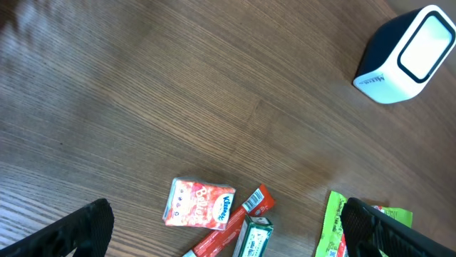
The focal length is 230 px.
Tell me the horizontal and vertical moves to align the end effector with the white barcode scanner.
10.1 in right / 1.4 in up

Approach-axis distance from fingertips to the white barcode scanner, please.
roughly 10.7 in

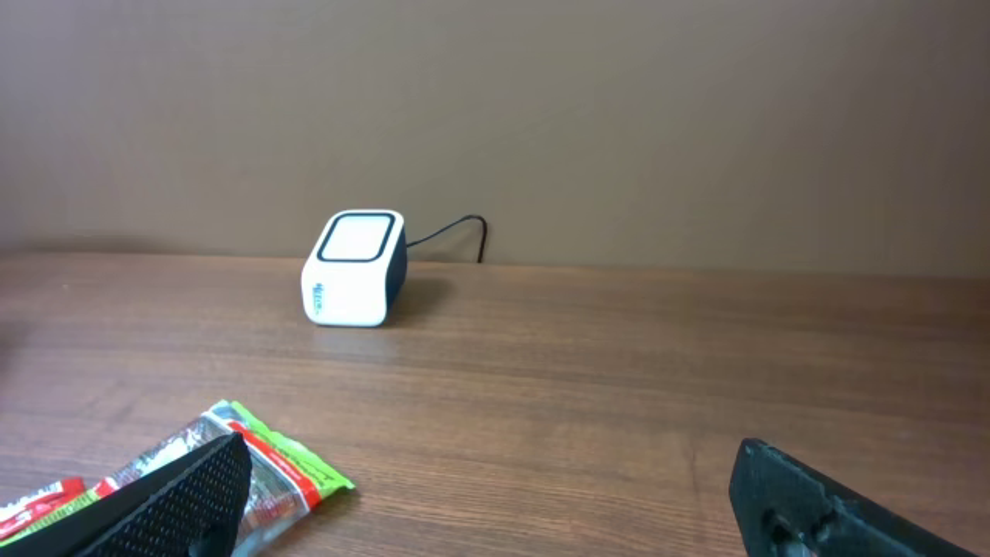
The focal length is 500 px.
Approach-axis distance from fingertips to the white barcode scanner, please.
roughly 15.3 in

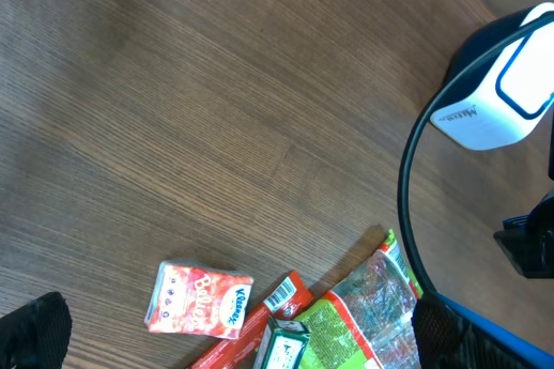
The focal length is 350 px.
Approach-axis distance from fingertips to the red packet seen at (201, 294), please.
roughly 5.0 in

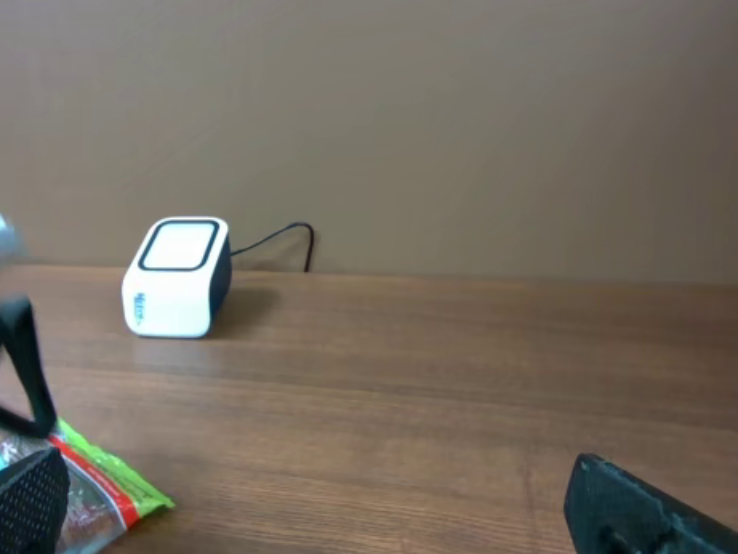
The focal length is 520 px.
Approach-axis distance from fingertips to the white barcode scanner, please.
roughly 15.1 in

